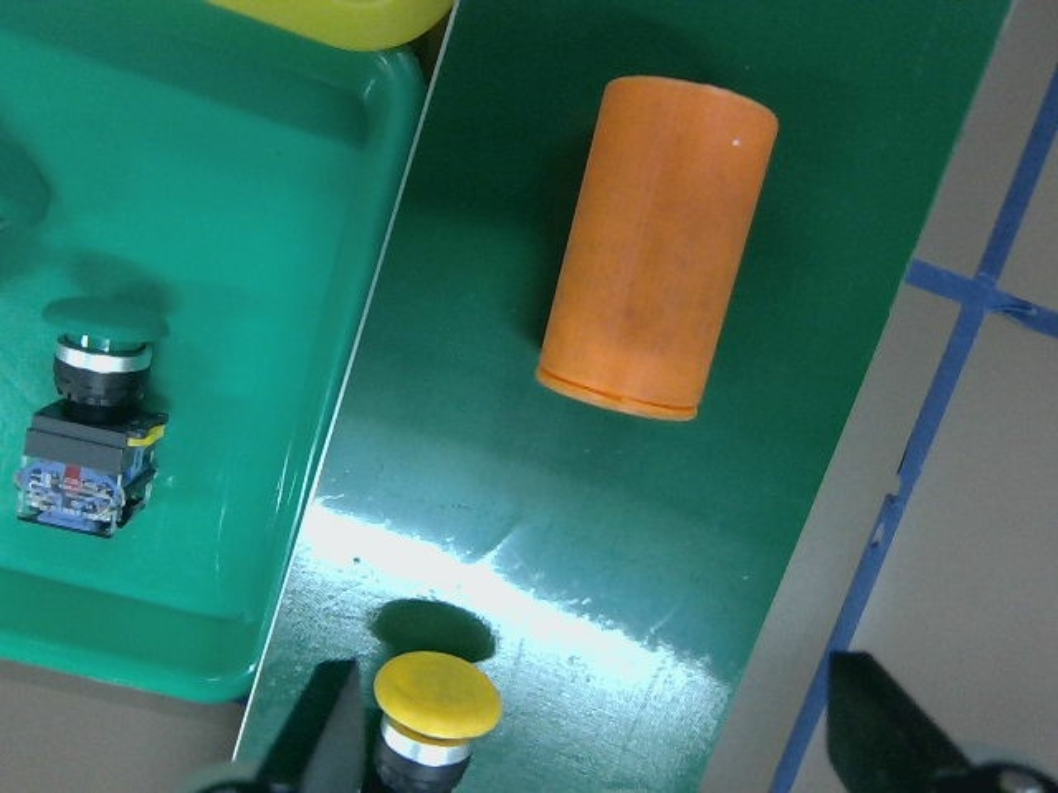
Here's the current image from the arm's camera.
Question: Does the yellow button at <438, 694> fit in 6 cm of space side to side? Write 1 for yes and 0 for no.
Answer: 1

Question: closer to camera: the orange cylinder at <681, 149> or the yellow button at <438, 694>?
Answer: The orange cylinder

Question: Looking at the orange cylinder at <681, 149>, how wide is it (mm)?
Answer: 43 mm

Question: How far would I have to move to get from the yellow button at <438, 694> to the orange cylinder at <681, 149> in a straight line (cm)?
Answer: 16.6 cm

